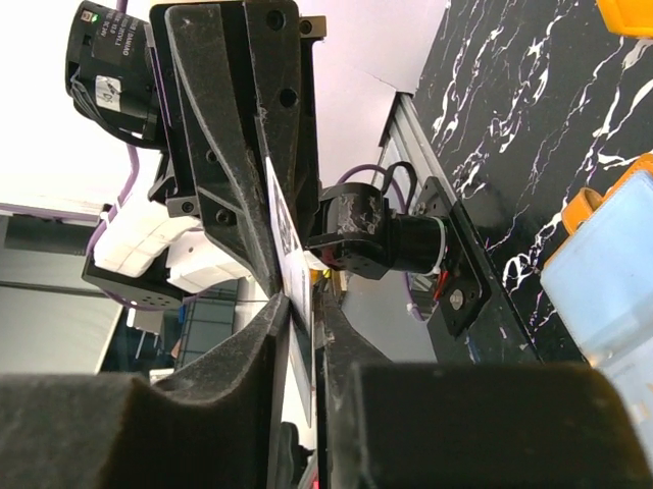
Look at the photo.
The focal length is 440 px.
Question: Looking at this photo, what's the depth of the surface at column 586, row 207?
Answer: 0.270 meters

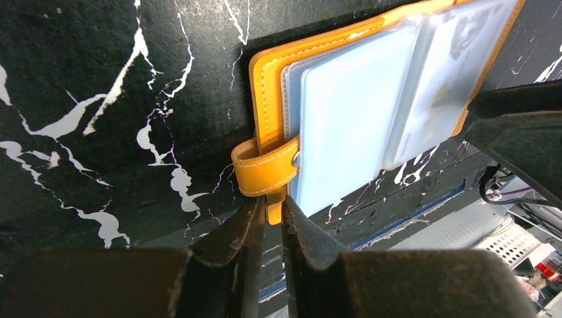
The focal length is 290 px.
Question: Looking at this photo, what's the depth of the surface at column 280, row 306?
Answer: 0.284 meters

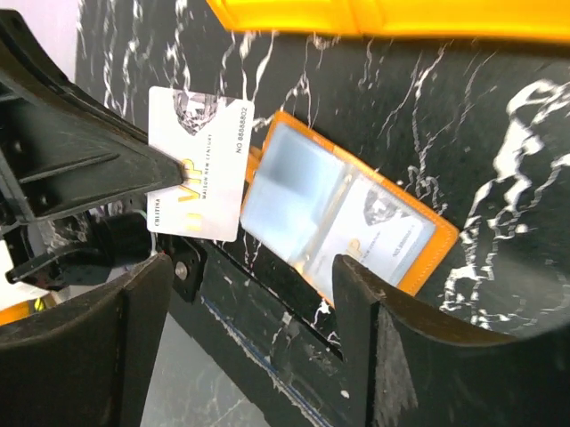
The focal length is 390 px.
Question: Looking at this photo, what's the depth of the surface at column 379, row 310?
Answer: 0.090 meters

